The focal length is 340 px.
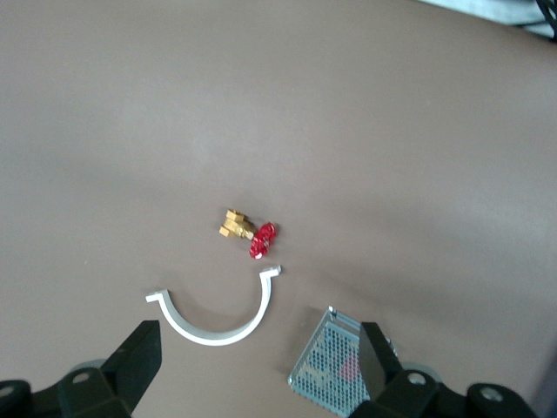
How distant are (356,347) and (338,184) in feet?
0.72

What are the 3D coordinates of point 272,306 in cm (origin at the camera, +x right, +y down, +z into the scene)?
(-1.2, 13.5, 48.7)

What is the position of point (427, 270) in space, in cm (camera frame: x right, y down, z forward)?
(19.9, 7.8, 45.7)

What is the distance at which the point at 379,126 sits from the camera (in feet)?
1.46

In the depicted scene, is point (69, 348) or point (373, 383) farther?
point (69, 348)

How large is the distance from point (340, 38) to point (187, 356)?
0.50 meters

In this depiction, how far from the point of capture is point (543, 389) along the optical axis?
45.6cm

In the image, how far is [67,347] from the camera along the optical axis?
0.53 meters

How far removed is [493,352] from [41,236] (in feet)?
2.24

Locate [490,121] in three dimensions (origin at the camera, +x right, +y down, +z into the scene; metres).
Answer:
(0.268, -0.117, 0.429)

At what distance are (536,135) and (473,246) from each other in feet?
0.53

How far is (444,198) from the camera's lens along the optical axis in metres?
0.45

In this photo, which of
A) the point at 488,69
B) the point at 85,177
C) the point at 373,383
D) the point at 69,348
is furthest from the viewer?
the point at 69,348

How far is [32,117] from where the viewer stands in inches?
19.66

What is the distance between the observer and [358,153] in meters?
0.45

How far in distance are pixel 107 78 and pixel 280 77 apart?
251mm

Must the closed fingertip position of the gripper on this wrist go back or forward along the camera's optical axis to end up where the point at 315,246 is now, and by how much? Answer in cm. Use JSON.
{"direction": "forward", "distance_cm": 30.7}

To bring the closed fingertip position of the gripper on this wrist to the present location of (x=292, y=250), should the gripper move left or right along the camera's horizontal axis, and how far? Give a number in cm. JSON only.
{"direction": "right", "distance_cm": 2.7}

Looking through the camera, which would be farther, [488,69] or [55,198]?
[55,198]

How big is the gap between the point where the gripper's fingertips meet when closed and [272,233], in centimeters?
28.8

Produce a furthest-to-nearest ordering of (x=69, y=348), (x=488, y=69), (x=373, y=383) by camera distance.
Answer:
(x=69, y=348) > (x=488, y=69) > (x=373, y=383)

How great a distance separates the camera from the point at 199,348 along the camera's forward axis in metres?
0.51

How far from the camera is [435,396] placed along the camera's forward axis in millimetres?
97

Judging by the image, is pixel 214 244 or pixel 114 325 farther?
pixel 114 325

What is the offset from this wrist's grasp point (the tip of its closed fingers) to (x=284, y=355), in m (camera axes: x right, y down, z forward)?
(0.015, 0.147, 0.328)

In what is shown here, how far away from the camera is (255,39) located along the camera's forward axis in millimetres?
452

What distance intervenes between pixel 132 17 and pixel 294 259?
16.03 inches
